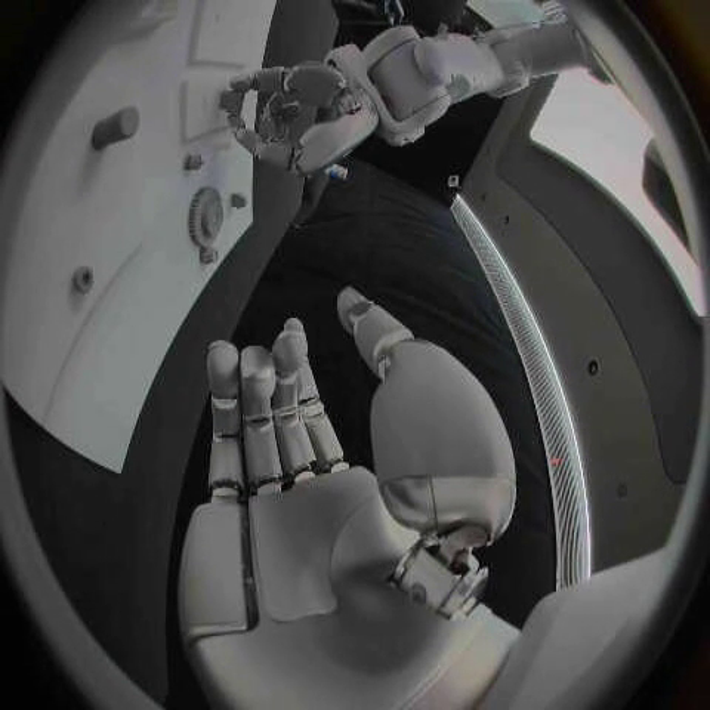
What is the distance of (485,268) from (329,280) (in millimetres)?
1705

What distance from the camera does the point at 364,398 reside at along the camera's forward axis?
2.486ft

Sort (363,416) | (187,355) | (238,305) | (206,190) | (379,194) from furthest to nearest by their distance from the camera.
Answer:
(379,194), (363,416), (238,305), (187,355), (206,190)

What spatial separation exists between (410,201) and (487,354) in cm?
165.7

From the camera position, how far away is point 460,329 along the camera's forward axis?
1.13 meters

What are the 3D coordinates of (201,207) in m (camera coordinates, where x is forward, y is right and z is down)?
(0.166, -0.169, -0.134)

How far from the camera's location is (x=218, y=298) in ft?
0.98

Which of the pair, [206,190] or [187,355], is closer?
[206,190]

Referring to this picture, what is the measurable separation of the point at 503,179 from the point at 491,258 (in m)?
0.85

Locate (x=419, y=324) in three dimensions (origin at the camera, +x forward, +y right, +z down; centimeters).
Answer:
(103.4, 37.8, -12.8)

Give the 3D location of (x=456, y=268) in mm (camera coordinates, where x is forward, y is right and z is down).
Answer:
(1505, 918, -591)

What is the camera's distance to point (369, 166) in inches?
89.19

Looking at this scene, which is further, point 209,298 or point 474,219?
point 474,219

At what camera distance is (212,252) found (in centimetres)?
21.0

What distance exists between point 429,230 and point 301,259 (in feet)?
4.53

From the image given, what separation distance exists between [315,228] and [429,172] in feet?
7.33

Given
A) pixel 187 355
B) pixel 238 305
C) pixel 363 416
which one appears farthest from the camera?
pixel 363 416

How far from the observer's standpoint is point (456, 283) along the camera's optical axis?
4.527 ft

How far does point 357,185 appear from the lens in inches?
69.06

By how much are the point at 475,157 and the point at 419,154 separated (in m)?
0.83

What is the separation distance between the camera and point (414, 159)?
2.17 meters

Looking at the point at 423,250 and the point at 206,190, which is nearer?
the point at 206,190

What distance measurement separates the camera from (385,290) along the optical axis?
1077 mm
